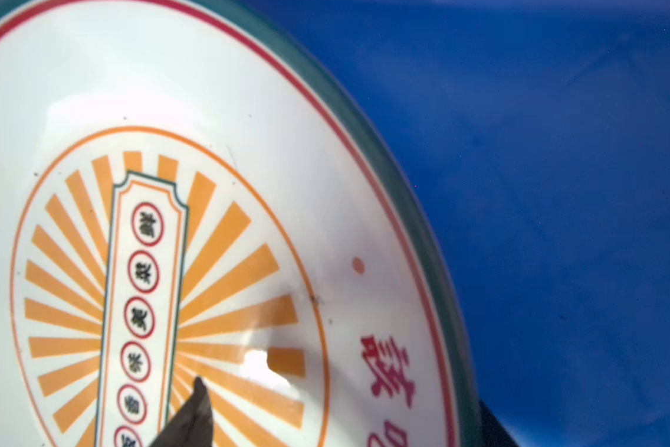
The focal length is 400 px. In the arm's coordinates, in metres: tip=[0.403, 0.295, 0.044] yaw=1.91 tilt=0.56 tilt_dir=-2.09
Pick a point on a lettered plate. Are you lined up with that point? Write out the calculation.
Lettered plate: at (154, 220)
Going straight down, the gripper lands at: (332, 399)
Error right in the image ≈ -0.056 m
Error up in the image ≈ 0.040 m
Image right, in the arm's axes = (cos(yaw), sin(yaw)) = (cos(1.91), sin(1.91)) = (-0.333, 0.943)
Image up, in the arm's axes = (-sin(yaw), cos(yaw)) = (-0.943, -0.333)
Move = error right × image right + error up × image up = -0.056 × (-0.333, 0.943) + 0.040 × (-0.943, -0.333) = (-0.019, -0.066) m
Target = tip + move = (0.403, 0.295) + (-0.019, -0.066) = (0.384, 0.229) m
Length of the move = √((-0.019)² + (-0.066)²) = 0.069 m
Lined up (within 0.02 m)? 0.069 ≥ 0.02, so no
